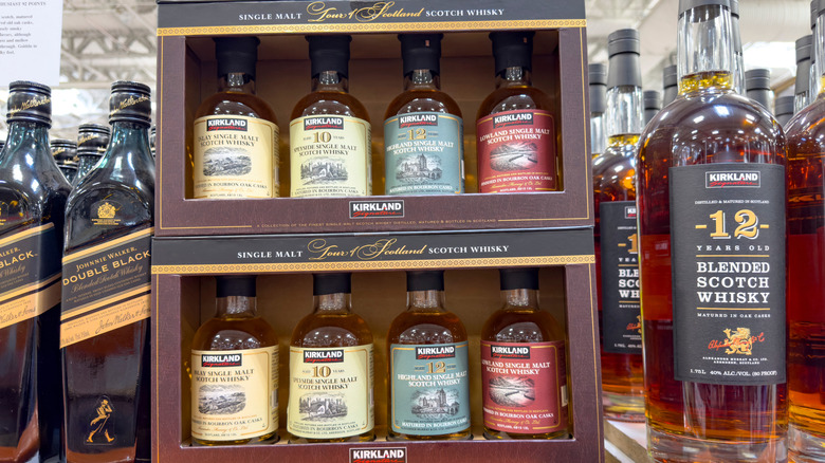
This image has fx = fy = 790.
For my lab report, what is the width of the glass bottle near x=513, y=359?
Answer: Roughly 65 mm
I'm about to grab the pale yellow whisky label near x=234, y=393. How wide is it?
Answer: Roughly 76 mm
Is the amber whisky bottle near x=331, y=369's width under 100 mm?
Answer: Yes
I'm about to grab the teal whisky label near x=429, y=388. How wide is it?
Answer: Roughly 69 mm
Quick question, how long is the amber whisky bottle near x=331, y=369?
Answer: Roughly 128 mm
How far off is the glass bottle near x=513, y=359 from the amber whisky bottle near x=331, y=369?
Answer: Roughly 139 mm
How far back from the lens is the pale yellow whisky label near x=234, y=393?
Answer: Roughly 595 mm
